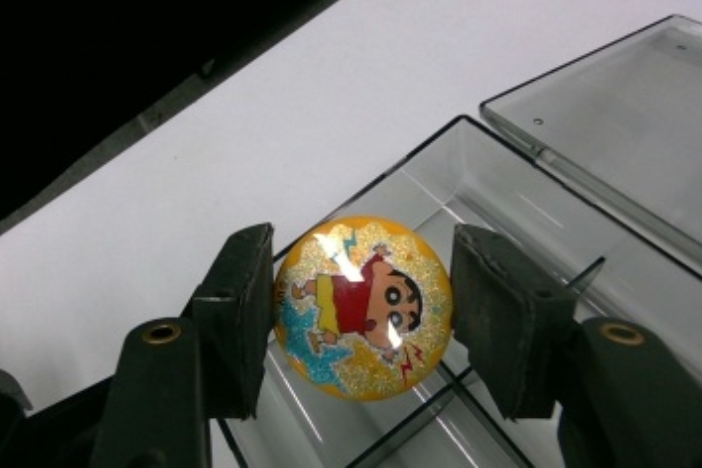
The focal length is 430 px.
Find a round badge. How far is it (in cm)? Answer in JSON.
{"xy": [363, 302], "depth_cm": 8.9}
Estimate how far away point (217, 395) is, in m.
0.071
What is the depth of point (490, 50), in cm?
22.0
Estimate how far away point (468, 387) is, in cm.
13.9
